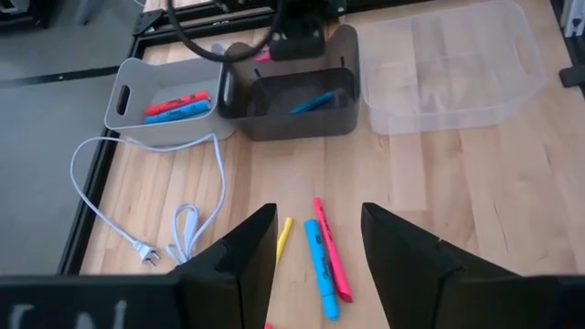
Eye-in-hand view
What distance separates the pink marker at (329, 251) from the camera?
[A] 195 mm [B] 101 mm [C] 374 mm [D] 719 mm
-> C
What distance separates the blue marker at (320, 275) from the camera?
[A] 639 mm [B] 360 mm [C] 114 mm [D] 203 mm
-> B
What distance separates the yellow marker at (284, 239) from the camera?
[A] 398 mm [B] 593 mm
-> A
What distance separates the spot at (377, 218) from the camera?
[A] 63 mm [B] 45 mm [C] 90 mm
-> C
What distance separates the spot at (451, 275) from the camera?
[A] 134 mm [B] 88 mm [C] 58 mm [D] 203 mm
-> C
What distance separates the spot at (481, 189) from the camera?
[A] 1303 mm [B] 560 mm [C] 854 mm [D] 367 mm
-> D
